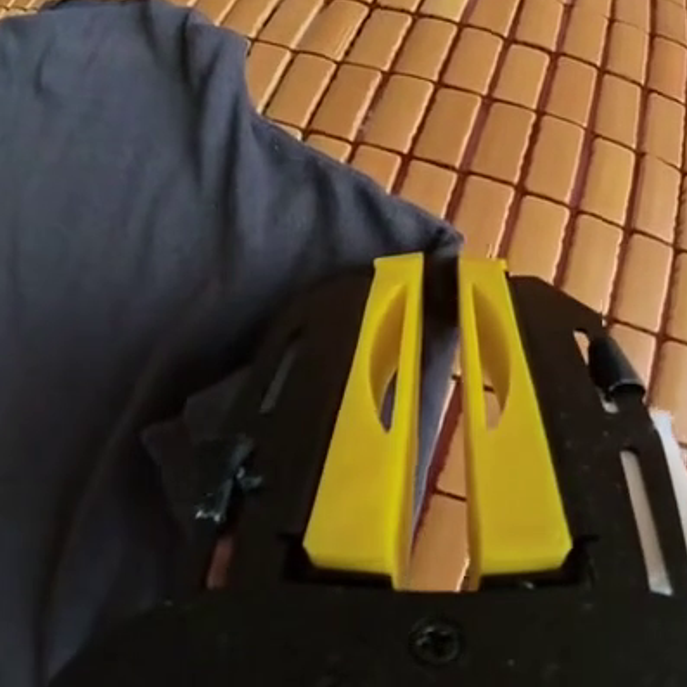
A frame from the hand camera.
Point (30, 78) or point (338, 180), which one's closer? Point (338, 180)
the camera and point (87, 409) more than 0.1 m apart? Yep
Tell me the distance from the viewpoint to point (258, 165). 0.197 m
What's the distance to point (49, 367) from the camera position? 0.204 m
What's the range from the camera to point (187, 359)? 0.194 m
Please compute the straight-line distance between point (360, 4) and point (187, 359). 0.196 m
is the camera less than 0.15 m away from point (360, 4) Nope
